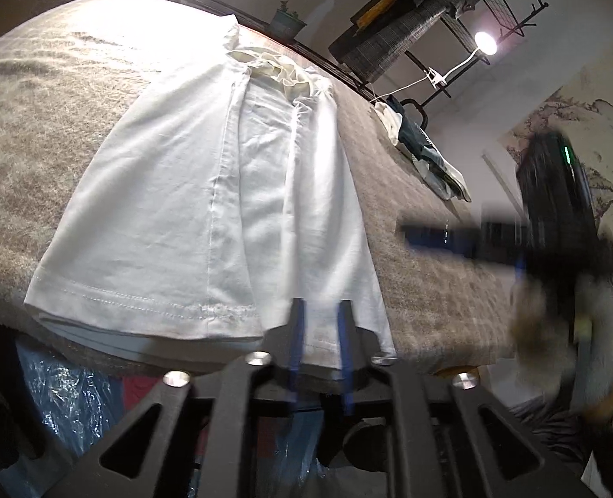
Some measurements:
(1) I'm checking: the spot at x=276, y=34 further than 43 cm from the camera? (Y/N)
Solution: Y
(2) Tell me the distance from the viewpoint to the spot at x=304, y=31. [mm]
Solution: around 1163 mm
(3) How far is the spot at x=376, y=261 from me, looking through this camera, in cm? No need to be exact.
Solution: around 26 cm
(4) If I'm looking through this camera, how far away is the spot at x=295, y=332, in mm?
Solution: around 95 mm
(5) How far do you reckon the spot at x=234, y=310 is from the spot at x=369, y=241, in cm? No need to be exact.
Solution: around 17 cm
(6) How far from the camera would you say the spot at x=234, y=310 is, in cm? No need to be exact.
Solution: around 13 cm
